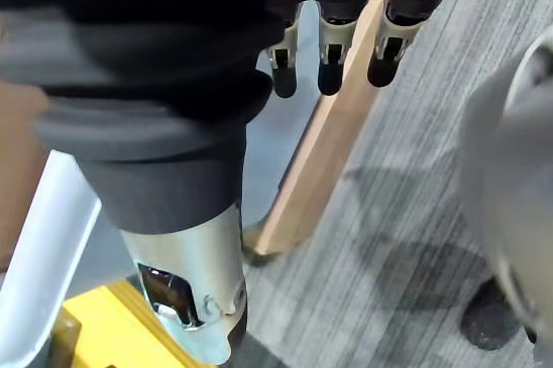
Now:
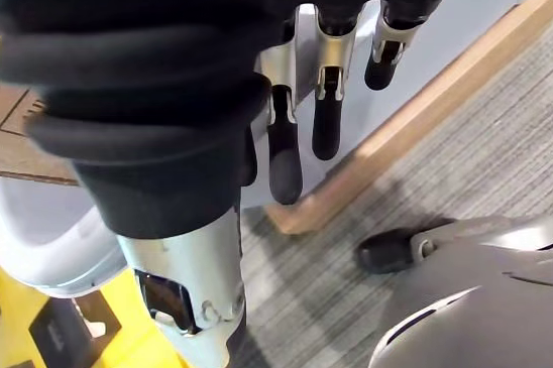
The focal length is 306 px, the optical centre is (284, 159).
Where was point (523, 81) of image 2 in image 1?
[425, 39]
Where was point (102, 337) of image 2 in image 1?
out of view
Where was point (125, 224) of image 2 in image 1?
on the gripper
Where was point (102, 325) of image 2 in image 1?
out of view
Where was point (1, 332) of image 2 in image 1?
out of view
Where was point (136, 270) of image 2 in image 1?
on the gripper
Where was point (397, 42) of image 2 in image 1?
on the gripper
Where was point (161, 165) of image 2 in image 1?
on the gripper
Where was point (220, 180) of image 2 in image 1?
on the gripper
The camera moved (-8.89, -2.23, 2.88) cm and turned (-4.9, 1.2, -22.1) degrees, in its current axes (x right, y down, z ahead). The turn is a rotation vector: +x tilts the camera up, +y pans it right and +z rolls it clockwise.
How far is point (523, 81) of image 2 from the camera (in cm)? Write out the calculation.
Match in image 1: (425, 39)
Lens distortion: small
Without the rotation = (425, 39) rotated by (4.9, -1.2, 22.1) degrees = (462, 73)
Disparity in x = 462 − 523 = -61 px
Pixels from centre = 462 − 284 = 178 px
Depth = (focal length × move right − pixels from centre × move ahead) ÷ disparity = (306 × (-8.89) − 178 × 2.88) ÷ (-61) = (-2720.34 − 512.64) ÷ (-61) = -3232.98 ÷ (-61) = 53.0 cm
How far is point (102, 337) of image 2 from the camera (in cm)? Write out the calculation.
Match in image 1: out of view, so can't triangulate
Depth ≈ 45.9 cm
